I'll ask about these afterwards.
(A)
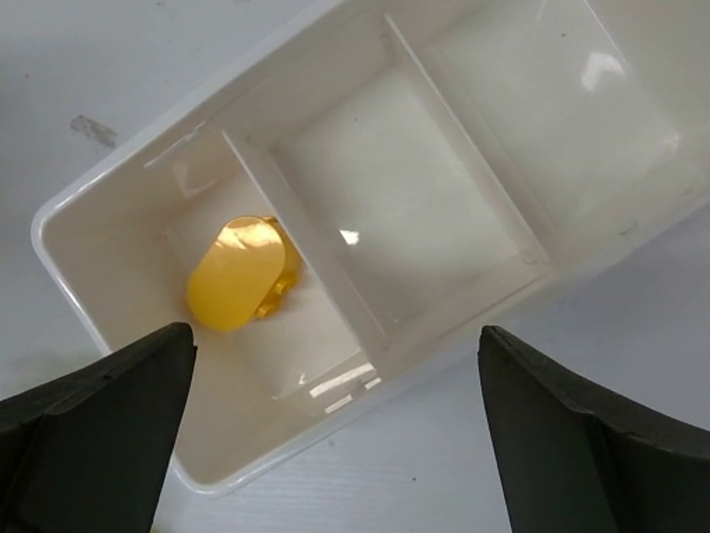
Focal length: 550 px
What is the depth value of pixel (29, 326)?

33.2 centimetres.

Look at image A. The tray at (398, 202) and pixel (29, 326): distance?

23.7 centimetres.

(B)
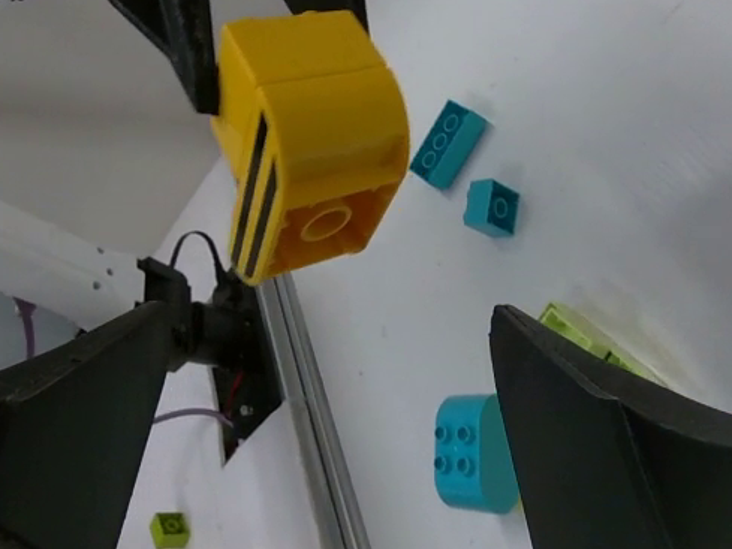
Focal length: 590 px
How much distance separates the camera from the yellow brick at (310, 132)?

11.6 centimetres.

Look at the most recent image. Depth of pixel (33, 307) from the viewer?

48.6 centimetres.

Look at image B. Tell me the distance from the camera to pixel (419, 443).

42.1 centimetres.

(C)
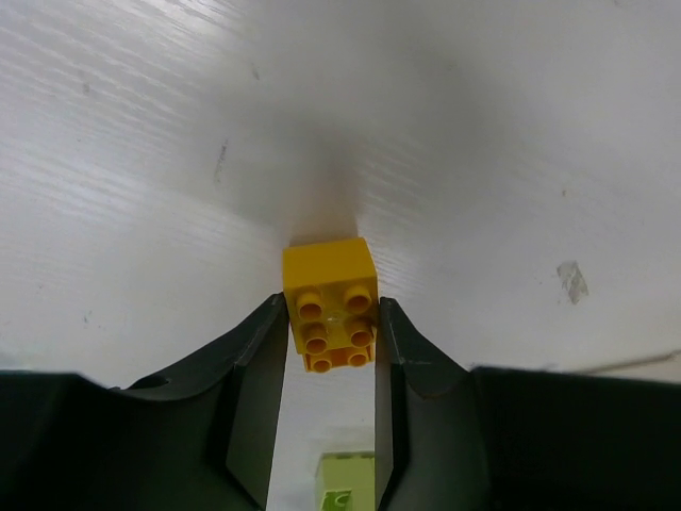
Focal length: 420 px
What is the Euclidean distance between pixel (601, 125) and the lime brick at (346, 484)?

22.5 centimetres.

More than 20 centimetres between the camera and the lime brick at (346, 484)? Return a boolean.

True

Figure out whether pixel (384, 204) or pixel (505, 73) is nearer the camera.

Pixel (505, 73).

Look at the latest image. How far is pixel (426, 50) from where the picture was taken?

13.7 centimetres.

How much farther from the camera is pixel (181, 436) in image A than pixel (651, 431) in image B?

16.0 centimetres.

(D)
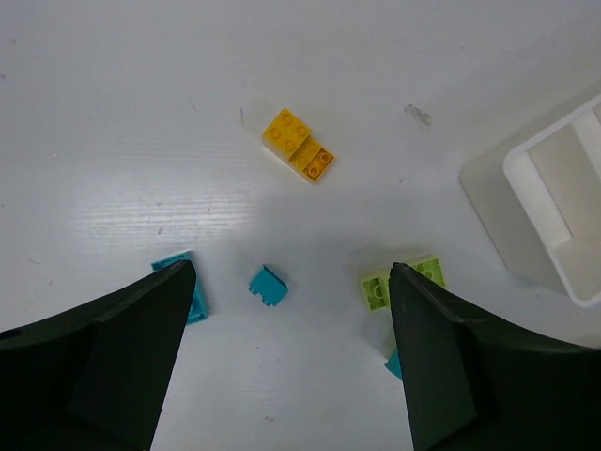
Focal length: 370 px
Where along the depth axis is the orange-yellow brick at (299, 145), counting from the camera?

31.7 centimetres.

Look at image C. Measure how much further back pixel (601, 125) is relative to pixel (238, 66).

2.9 centimetres.

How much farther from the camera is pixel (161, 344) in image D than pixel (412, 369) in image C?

3.1 centimetres.

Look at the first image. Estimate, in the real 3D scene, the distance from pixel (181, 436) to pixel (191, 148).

12.5 centimetres.

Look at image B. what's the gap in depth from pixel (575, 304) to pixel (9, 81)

28.0 centimetres.

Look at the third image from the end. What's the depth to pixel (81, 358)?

10.2 centimetres.

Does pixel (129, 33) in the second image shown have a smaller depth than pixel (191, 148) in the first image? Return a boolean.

False

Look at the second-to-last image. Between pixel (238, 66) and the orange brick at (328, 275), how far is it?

7.3 centimetres.

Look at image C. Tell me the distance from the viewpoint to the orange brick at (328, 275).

14.1 centimetres.

